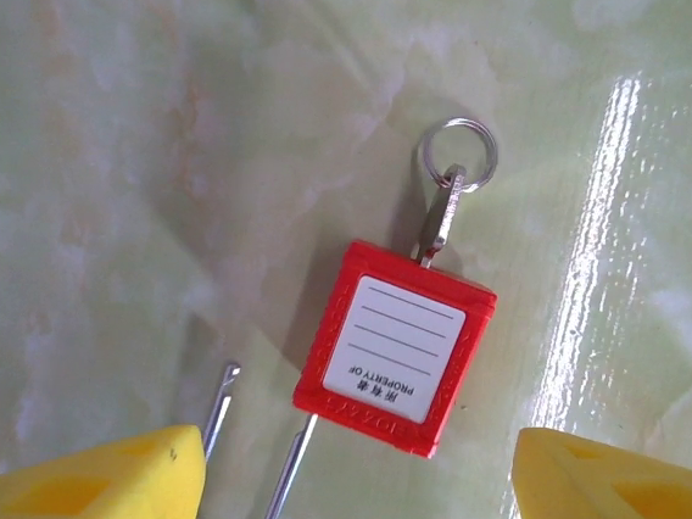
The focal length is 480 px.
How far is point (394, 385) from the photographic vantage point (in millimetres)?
119

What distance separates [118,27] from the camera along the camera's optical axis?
0.140 meters

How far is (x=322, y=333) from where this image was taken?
12.0 centimetres

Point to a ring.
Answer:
(458, 150)

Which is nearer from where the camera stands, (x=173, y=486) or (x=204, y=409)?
(x=173, y=486)

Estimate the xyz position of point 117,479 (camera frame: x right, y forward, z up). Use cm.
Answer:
(-3.3, 6.9, -3.2)

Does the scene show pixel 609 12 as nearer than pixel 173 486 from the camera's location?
No

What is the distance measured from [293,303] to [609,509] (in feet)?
0.311

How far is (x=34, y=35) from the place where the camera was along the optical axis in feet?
0.467

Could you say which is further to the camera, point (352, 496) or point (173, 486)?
point (352, 496)

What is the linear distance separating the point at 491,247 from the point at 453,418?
50 millimetres

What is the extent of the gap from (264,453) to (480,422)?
0.212 feet

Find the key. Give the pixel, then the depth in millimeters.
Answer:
(440, 223), 135 millimeters

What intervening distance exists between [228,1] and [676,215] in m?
0.138

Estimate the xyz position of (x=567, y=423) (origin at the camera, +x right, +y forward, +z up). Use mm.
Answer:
(63, 134, -47)

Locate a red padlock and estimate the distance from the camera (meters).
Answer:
(395,345), 0.118 meters

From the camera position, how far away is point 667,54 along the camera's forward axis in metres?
0.128

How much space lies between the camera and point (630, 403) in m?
0.133

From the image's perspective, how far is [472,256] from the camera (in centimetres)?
13.5

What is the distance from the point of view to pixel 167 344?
0.143 m
